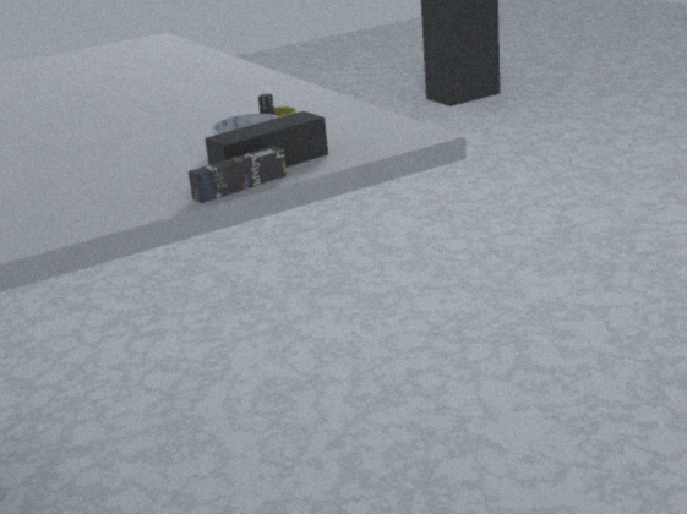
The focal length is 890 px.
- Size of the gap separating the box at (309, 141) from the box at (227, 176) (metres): 0.008 meters
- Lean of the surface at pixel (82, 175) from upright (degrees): 90 degrees
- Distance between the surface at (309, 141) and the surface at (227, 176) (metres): 0.133 meters
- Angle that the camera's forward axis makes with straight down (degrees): 65 degrees
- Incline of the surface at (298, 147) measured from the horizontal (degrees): 90 degrees
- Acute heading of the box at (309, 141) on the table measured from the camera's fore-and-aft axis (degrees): 58 degrees
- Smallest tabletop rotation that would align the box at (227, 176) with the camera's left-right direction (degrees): 36 degrees
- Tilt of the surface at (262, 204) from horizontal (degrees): 90 degrees
